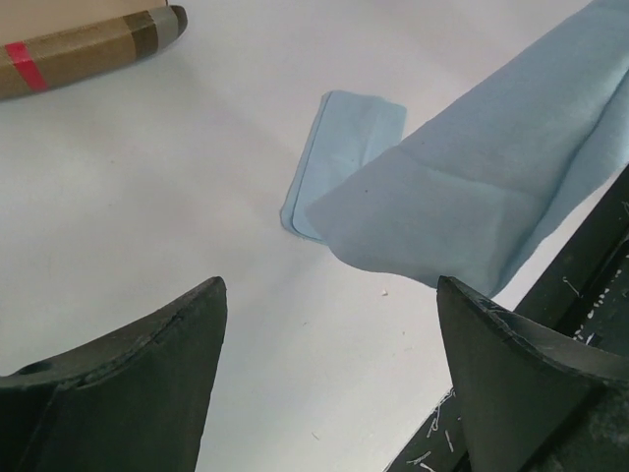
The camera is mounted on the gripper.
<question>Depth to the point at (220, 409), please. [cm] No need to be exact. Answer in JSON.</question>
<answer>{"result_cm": 23}</answer>
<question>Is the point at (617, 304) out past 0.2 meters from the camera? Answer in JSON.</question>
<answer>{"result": true}</answer>
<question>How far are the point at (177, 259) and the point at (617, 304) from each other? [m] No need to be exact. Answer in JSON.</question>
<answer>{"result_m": 0.31}</answer>
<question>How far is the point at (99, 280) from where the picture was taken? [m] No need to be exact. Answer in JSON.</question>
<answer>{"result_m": 0.26}</answer>
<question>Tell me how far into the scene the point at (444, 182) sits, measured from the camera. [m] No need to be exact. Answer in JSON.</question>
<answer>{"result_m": 0.13}</answer>
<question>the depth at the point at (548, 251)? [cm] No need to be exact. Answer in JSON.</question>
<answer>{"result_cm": 31}</answer>
